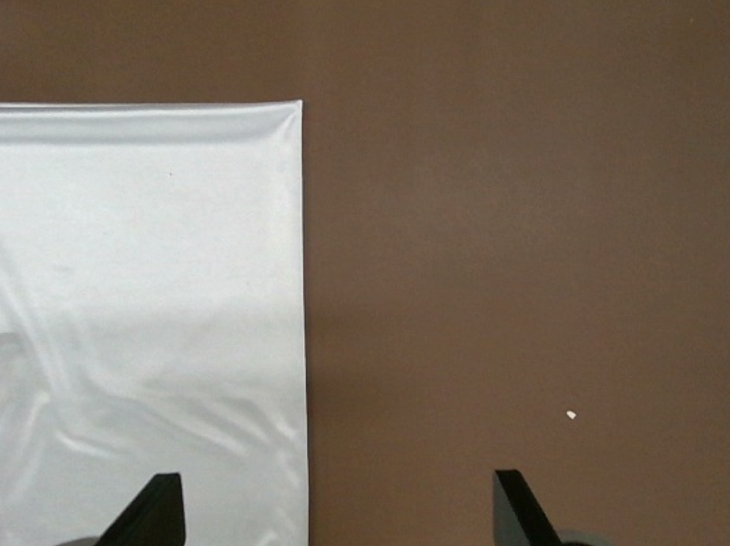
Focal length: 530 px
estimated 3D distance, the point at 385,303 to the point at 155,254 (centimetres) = 26.6
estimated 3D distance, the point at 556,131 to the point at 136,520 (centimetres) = 57.5
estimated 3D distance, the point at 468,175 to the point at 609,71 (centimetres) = 19.3
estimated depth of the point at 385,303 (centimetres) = 59.5
